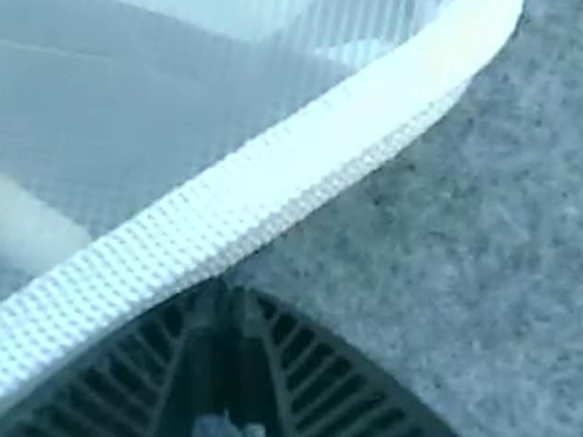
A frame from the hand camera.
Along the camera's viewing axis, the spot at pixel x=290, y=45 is 13.6 centimeters out.
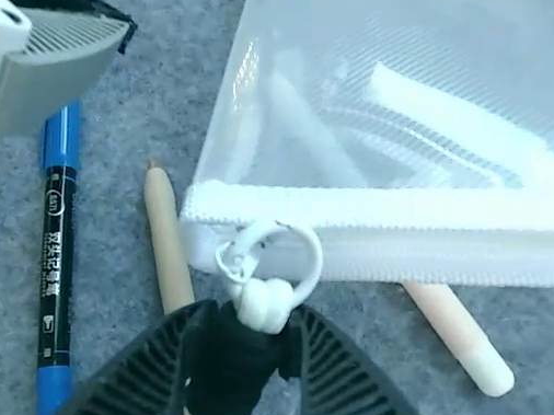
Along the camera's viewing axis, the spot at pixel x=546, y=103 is 19.6 centimeters out.
